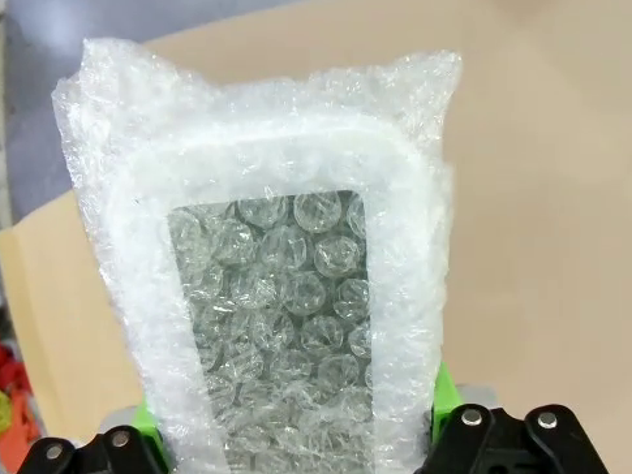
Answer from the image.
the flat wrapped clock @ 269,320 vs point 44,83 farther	Point 44,83.
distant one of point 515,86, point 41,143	Point 41,143.
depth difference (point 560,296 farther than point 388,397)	31 cm.
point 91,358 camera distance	38 cm.
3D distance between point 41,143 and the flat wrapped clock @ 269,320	164 cm.
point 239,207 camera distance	9 cm.
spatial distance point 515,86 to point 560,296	21 cm.
